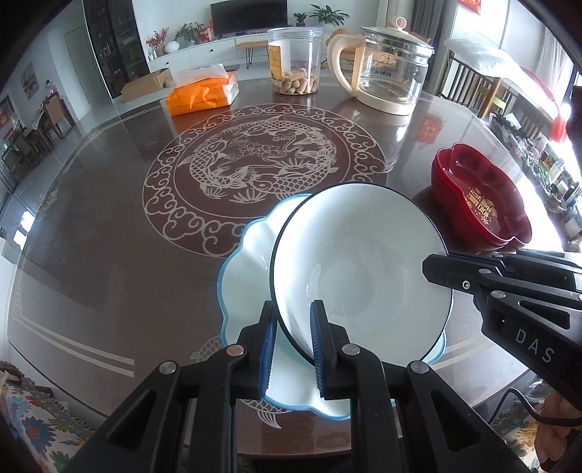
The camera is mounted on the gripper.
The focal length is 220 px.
Question: please estimate depth for the spot at pixel 207,225
[m] No need to be exact.
Answer: 0.23m

Question: The spot at pixel 182,110 is how far from the camera? [m] No need to be exact.
Answer: 0.36m

Question: In this picture, how far from the camera is the spot at pixel 359,289? [m] No need to be exact.
Answer: 0.15m

Question: Which is further into the scene, the spot at pixel 179,296 or the spot at pixel 422,377?
Answer: the spot at pixel 179,296

Question: The spot at pixel 366,276 and the spot at pixel 202,72: how much farther off is the second one? [m] No need to be exact.
Answer: 0.16m

Question: Compute the norm of the vector from the spot at pixel 422,377 to the spot at pixel 179,296. [m] No need to be exact.
Answer: 0.21m

